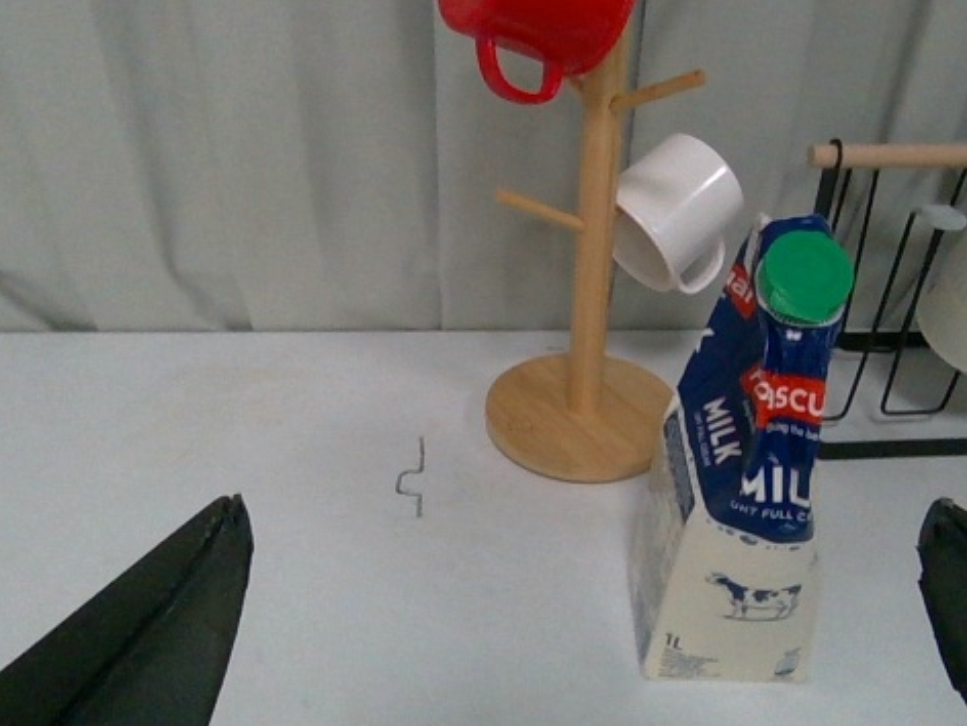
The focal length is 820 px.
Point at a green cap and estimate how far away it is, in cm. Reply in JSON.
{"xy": [808, 277], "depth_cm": 26.9}
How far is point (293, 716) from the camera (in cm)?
35.4
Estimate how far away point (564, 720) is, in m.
0.353
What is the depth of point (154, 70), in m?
0.490
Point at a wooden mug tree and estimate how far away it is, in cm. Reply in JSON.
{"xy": [574, 417], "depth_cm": 51.2}
